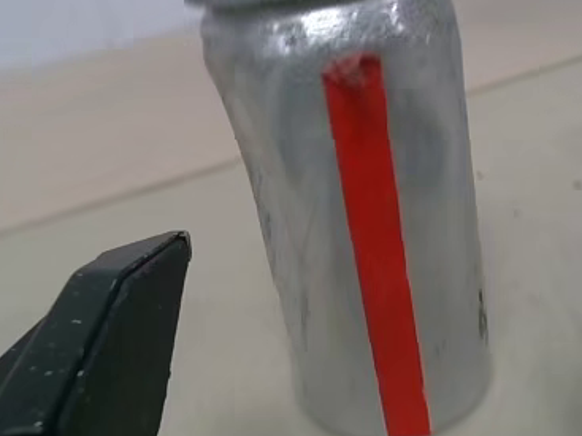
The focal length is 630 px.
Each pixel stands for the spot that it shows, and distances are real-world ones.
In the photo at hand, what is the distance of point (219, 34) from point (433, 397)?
0.287ft

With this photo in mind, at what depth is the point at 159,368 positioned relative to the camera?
3.53 inches

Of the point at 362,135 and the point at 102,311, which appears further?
the point at 362,135

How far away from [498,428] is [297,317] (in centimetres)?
5.4

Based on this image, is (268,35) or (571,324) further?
(571,324)

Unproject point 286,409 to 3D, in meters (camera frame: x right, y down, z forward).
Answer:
(-0.001, 0.049, 0.159)

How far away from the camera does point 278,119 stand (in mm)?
107

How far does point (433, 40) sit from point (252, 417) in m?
0.103

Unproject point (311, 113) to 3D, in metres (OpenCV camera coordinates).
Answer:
(0.004, -0.017, 0.105)

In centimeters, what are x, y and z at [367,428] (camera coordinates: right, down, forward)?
(1.7, 4.8, 14.1)

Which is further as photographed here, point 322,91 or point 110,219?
point 110,219

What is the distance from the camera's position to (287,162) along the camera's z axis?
0.362 ft

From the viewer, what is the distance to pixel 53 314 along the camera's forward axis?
7.3 cm

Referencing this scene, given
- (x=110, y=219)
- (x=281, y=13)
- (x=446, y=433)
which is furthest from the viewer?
(x=110, y=219)

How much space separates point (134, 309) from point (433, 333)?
2.75 inches

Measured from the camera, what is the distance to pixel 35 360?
6.7 centimetres

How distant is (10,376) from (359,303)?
70 mm

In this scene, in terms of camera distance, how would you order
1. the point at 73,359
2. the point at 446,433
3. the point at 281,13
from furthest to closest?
the point at 446,433
the point at 281,13
the point at 73,359

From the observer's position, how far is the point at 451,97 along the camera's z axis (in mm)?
112

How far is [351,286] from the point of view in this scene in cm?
12.0

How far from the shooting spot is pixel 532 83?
0.307 meters

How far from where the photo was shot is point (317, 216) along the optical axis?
114 millimetres

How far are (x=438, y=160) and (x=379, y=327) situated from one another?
1.39 inches
